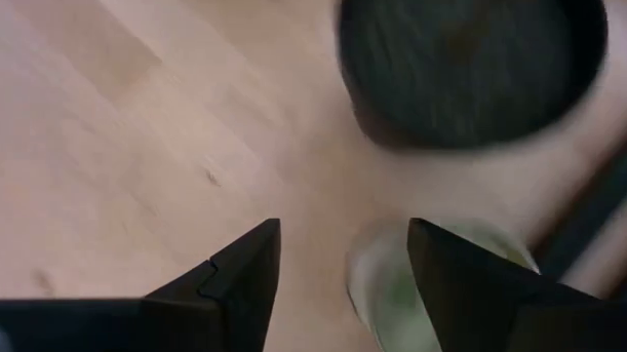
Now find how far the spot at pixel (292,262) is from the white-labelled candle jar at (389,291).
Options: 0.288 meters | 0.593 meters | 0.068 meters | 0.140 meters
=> 0.068 meters
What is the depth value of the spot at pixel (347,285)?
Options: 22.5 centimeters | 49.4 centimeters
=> 22.5 centimeters
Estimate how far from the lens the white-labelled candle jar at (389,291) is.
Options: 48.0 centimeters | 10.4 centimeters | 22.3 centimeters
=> 22.3 centimeters
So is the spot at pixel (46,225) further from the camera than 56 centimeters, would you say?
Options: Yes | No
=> No
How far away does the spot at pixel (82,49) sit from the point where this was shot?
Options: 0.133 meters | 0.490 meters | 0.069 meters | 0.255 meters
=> 0.255 meters
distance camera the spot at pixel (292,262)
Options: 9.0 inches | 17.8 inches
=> 9.0 inches
